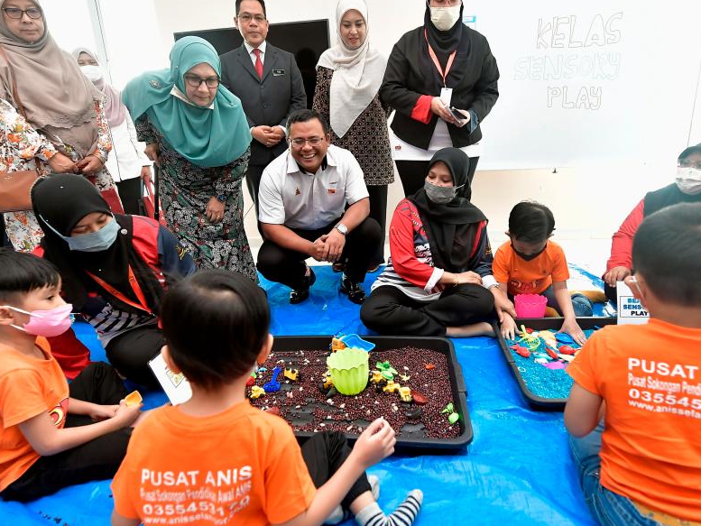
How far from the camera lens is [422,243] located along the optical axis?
7.59ft

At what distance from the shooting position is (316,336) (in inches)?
83.6

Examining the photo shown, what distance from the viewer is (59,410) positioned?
1.34 metres

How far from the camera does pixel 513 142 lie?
12.8 feet

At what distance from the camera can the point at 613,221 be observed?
428 cm

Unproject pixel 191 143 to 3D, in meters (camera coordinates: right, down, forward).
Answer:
(-0.92, -0.69, 2.52)

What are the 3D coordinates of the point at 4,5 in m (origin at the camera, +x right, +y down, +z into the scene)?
(-1.61, -1.20, 2.00)

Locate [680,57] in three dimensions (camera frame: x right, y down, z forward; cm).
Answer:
(263, -164, 356)

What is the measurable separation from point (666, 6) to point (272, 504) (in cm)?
444

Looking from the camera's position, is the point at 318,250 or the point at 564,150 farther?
the point at 564,150

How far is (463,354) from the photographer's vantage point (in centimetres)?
212

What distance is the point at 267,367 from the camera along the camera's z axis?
1994 mm

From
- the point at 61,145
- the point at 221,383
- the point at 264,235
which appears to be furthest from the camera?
the point at 264,235

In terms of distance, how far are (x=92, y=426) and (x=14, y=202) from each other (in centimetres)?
140

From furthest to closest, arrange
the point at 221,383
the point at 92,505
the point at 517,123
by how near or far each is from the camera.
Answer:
the point at 517,123 → the point at 92,505 → the point at 221,383

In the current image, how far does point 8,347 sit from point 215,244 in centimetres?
159

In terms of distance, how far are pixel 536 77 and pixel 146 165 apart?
3355 millimetres

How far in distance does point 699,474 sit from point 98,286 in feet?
6.78

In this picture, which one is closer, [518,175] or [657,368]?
[657,368]

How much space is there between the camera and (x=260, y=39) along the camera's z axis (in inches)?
118

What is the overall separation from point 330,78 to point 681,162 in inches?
83.1

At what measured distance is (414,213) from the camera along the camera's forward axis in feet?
7.61
